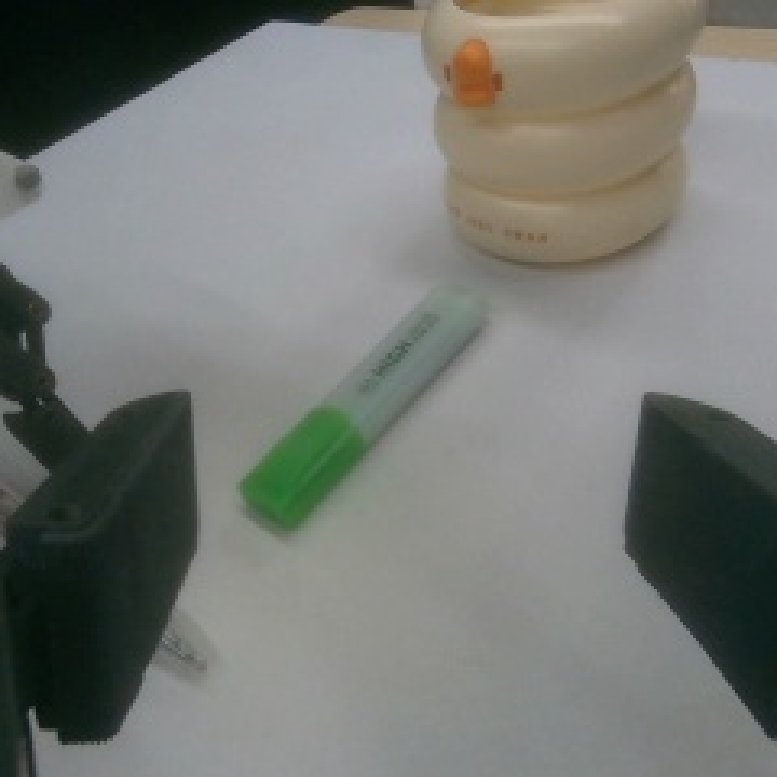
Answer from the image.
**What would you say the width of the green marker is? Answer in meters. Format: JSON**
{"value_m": 0.022}

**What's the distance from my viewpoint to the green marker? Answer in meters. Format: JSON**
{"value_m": 0.231}

